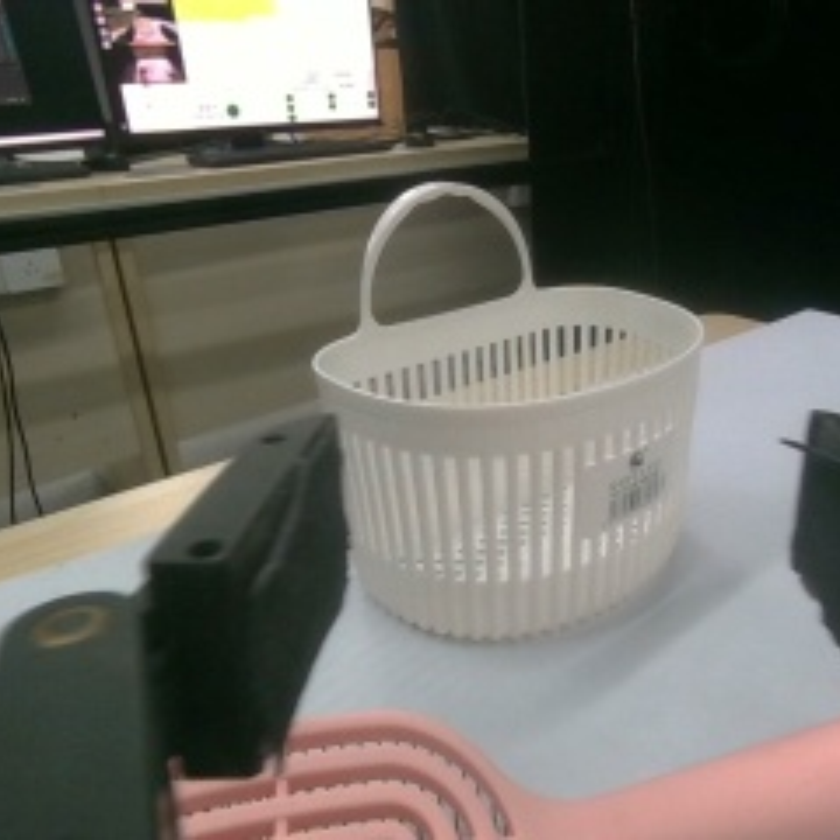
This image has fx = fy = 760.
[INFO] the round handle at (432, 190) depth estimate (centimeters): 31.4
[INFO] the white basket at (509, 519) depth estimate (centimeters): 25.9
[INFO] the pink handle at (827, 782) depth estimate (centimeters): 19.1
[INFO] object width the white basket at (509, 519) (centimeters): 15.8
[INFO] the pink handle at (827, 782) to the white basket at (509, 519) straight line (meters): 0.120
